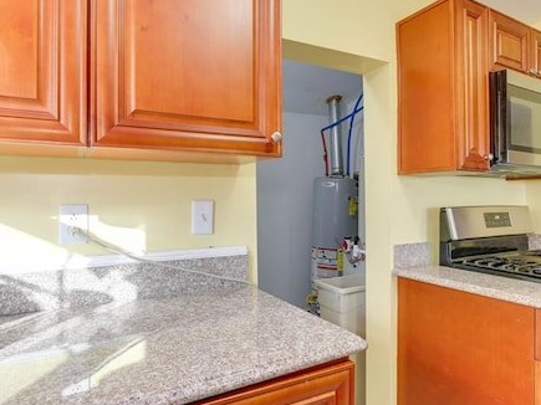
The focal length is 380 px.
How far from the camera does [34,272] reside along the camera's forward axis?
1109 mm

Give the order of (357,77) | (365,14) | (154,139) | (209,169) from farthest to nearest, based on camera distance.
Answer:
(357,77) → (365,14) → (209,169) → (154,139)

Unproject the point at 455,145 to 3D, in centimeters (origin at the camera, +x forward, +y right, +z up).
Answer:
(155, 76, 23)

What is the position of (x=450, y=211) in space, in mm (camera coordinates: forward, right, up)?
(1861, 881, -45)

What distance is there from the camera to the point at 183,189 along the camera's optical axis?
1.34m

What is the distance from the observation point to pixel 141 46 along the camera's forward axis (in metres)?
0.94

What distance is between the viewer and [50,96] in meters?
0.85

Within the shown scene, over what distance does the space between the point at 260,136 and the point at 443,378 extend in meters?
1.31

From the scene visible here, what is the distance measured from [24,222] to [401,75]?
5.49ft

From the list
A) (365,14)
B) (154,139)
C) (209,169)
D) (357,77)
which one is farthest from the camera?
(357,77)

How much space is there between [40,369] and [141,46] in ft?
2.48

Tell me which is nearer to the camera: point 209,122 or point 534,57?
point 209,122

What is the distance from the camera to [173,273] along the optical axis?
1.30m

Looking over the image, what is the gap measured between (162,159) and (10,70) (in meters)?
0.49

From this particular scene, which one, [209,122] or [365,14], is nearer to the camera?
[209,122]

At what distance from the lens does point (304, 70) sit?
2.74m

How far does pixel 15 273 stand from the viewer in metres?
1.09

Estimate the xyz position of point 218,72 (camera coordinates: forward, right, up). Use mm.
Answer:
(1046, -145, 361)

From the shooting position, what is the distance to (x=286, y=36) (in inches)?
60.5

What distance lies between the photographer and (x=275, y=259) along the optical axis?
145 inches

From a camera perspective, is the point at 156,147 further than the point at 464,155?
No

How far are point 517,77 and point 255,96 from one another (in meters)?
1.23

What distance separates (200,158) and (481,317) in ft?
4.00
